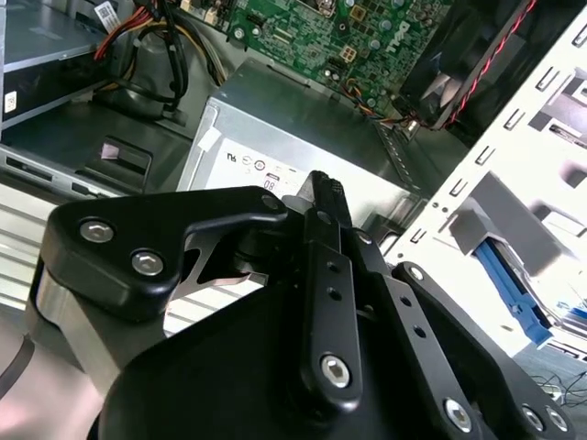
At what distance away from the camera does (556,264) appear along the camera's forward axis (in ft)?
0.865

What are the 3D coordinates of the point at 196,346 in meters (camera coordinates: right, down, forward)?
(-0.017, 0.023, 0.065)

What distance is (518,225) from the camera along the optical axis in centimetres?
31.4

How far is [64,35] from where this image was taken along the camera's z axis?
27.0 centimetres

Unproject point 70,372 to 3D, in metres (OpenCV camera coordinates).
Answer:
(-0.246, 0.171, 0.397)

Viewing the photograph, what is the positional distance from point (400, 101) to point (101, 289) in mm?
232

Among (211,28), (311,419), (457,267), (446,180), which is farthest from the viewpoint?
(457,267)

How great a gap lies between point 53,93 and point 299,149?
18.6 cm

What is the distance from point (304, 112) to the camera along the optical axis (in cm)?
26.3

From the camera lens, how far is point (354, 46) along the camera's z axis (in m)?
0.307

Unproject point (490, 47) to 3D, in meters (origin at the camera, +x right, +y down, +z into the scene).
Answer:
(0.097, -0.084, 0.176)

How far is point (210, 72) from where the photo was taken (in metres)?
0.310

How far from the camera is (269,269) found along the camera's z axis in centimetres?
11.2

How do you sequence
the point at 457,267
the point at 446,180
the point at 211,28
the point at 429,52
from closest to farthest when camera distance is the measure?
1. the point at 446,180
2. the point at 429,52
3. the point at 211,28
4. the point at 457,267

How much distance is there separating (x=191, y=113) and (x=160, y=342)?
0.321 metres

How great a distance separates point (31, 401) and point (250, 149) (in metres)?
0.367

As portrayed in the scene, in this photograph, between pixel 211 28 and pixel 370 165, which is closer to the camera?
pixel 370 165

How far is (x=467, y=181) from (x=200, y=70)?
25.0 centimetres

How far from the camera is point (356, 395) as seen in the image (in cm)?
6.1

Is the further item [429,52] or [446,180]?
[429,52]

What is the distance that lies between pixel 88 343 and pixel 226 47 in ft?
1.016

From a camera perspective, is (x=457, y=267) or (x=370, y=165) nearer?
(x=370, y=165)

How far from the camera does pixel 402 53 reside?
0.309 m
